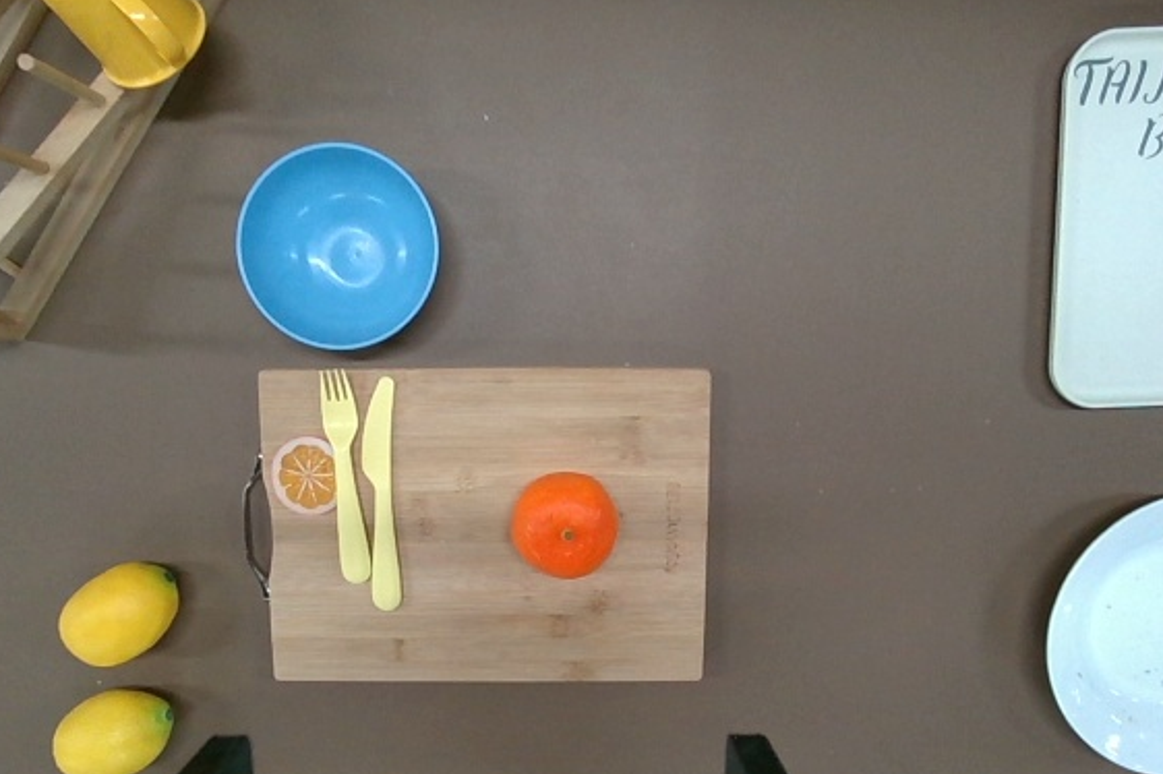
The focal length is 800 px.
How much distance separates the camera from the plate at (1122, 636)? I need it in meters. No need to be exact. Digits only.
0.62

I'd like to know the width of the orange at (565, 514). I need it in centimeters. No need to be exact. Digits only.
7

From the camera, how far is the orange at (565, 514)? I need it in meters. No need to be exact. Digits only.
0.54

